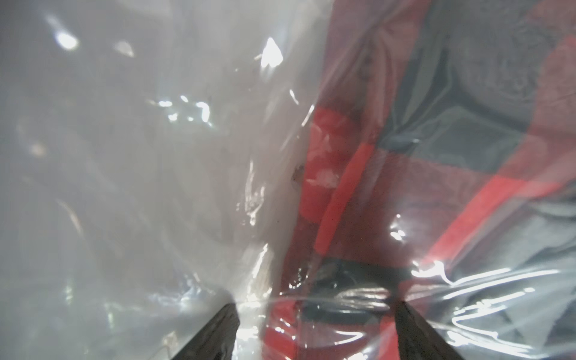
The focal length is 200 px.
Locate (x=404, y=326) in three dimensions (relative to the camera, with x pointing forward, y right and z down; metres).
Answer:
(0.080, 0.044, 0.053)

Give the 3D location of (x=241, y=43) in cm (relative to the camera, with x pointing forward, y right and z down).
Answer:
(6.4, -1.7, -4.2)

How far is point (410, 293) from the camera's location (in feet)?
0.29

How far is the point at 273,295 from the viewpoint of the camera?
9.0 cm

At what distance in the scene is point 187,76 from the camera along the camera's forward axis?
64 mm

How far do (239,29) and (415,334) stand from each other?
4.46 inches

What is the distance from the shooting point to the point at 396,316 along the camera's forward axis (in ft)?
0.28

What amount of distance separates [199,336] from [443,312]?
4.07 inches

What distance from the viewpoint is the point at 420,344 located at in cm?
6.8

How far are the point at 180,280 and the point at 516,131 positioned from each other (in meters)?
0.14

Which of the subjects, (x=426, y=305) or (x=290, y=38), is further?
(x=426, y=305)

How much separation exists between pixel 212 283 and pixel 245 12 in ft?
0.31

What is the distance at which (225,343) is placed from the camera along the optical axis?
7.9cm

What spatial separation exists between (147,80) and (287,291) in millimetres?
90

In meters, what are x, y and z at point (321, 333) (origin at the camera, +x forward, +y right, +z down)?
(0.092, 0.012, 0.064)

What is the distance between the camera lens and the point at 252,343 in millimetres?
93

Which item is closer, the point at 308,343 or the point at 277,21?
the point at 277,21

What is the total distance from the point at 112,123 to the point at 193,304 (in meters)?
0.07

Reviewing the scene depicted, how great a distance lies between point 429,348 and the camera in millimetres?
64

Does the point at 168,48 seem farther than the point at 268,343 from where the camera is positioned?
No

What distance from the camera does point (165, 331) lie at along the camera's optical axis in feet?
0.28
